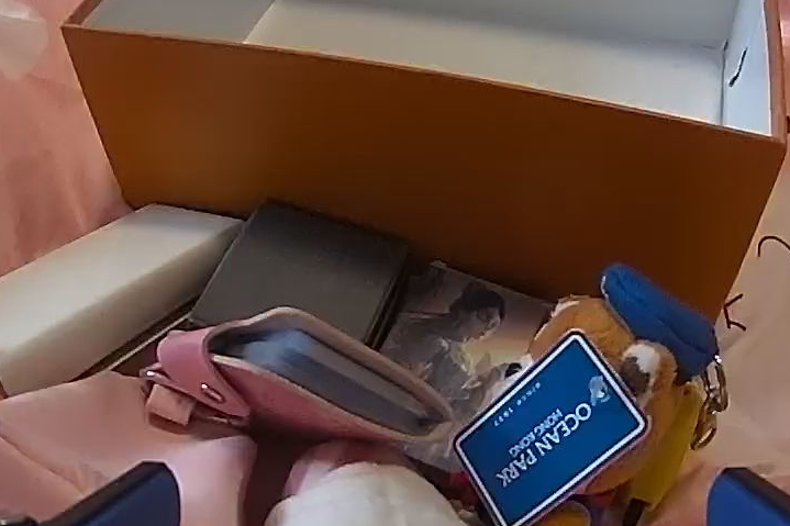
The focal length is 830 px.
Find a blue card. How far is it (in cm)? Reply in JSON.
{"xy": [567, 416], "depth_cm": 24.5}
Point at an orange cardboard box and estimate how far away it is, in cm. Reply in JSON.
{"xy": [438, 40], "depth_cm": 48.7}
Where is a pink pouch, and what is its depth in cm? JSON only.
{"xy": [200, 377], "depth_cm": 26.5}
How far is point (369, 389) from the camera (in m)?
0.252
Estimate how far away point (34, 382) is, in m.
0.258
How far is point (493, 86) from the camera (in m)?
0.280
